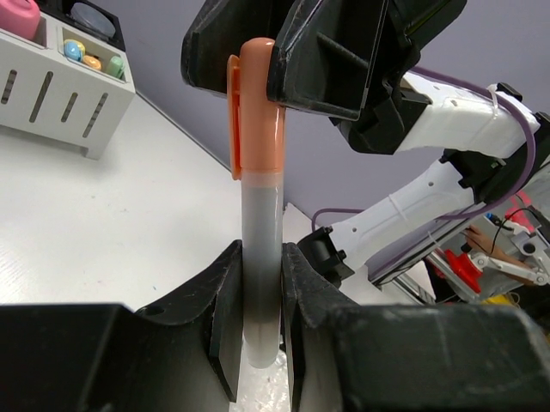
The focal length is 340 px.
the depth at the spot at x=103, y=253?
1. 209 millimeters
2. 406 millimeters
2. 406 millimeters
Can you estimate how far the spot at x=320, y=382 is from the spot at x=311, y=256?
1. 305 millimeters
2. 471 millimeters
2. 471 millimeters
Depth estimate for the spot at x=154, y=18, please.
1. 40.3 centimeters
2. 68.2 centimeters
2. 68.2 centimeters
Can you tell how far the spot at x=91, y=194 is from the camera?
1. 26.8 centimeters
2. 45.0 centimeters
2. 45.0 centimeters
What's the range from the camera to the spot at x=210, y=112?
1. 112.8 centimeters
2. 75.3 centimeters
2. 75.3 centimeters
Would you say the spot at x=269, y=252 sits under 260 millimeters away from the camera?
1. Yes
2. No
1. Yes
